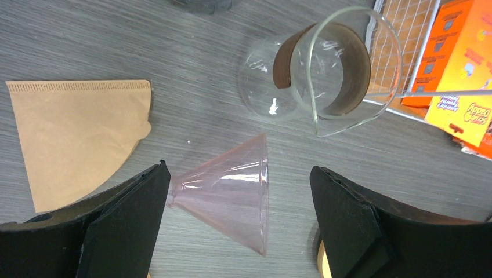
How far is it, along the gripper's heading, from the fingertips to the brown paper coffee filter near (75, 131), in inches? 2.7in in the pointing direction.
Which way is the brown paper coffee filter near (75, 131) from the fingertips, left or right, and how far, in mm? Close to 151mm left.
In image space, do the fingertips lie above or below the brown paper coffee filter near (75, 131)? The fingertips appear below the brown paper coffee filter near (75, 131) in the camera image.
